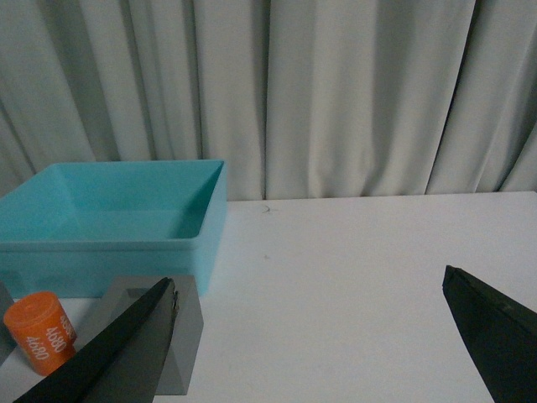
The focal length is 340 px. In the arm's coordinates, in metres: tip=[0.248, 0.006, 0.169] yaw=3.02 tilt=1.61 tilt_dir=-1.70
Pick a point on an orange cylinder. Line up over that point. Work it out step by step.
Orange cylinder: at (38, 323)
Where the gripper would land: below the image
Error right in the image: about -0.235 m
Error up in the image: about 0.152 m
Image right, in the arm's axes = (cos(yaw), sin(yaw)) = (cos(3.02), sin(3.02)) = (-0.993, 0.121)
Image up, in the arm's axes = (-sin(yaw), cos(yaw)) = (-0.121, -0.993)
Move = error right * image right + error up * image up = -0.235 * (-0.993, 0.121) + 0.152 * (-0.121, -0.993) = (0.215, -0.179) m
New position = tip + move = (0.248, 0.006) + (0.215, -0.179) = (0.463, -0.173) m
Distance to move = sqrt(0.215^2 + (-0.179)^2) = 0.280 m
Lined up before the move (within 0.02 m)? 0.280 >= 0.02, so no
